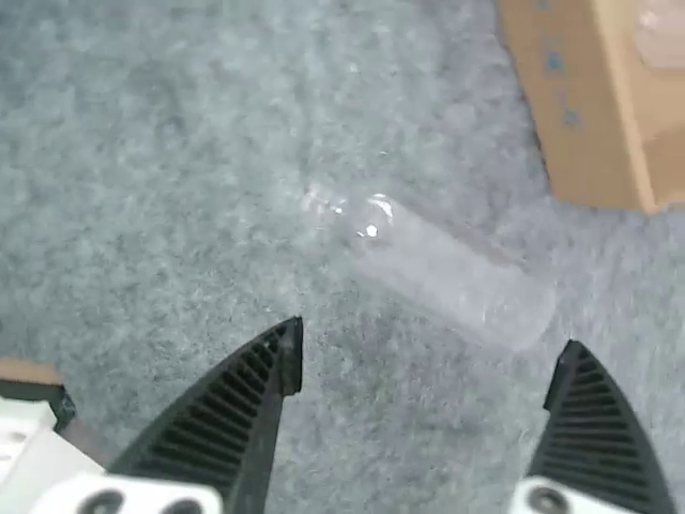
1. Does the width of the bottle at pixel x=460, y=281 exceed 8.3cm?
nope
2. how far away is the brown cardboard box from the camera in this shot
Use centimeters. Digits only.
18
